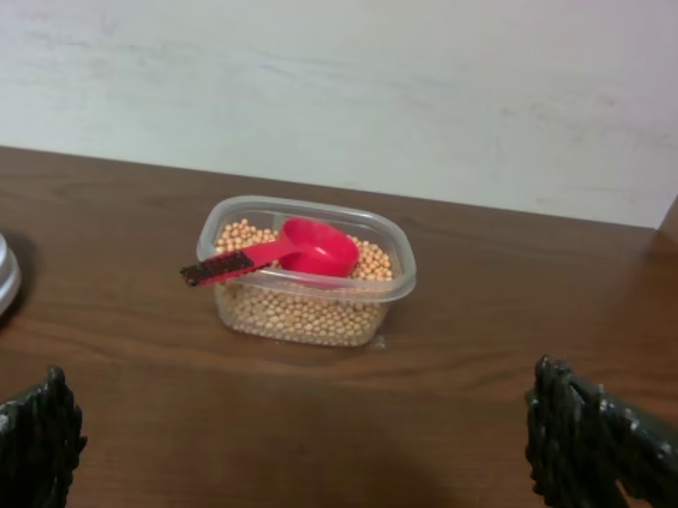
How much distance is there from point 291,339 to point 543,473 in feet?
0.872

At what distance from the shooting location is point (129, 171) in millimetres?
548

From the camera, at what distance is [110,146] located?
1.829 ft

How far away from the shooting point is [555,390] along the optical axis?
86 millimetres

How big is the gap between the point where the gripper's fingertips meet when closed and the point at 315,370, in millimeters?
240

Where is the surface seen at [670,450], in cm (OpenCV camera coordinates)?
(4.3, 2.6, 6.4)

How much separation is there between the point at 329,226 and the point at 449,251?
0.187 metres

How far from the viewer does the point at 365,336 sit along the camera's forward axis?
348mm

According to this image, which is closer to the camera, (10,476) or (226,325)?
(10,476)

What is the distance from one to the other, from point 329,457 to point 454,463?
7.7cm

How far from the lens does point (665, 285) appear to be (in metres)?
0.552

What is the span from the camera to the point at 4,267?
1.012 ft

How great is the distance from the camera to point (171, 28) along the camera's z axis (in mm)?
497

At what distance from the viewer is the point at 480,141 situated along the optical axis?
1.999 feet

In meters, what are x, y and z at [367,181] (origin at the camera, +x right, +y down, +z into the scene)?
(0.037, -0.098, 0.622)

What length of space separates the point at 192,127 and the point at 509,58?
390 mm

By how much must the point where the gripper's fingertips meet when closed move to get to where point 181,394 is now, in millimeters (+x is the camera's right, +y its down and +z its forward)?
(-92, 57, 193)

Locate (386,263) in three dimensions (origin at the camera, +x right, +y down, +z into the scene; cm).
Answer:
(3.6, 0.7, 37.0)

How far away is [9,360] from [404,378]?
0.272 metres

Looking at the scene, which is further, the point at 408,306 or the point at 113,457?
the point at 408,306

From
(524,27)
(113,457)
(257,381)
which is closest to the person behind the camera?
(113,457)

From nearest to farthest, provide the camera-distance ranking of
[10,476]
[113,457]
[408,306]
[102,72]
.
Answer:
[10,476], [113,457], [408,306], [102,72]

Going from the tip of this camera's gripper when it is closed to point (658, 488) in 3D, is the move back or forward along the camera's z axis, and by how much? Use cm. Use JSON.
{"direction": "back", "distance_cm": 3.2}

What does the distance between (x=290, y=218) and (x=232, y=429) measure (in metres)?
0.180

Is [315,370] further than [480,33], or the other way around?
[480,33]

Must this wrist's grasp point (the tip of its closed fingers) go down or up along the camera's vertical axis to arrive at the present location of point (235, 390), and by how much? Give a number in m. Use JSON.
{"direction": "down", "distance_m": 0.056}

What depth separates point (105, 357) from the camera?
0.299m
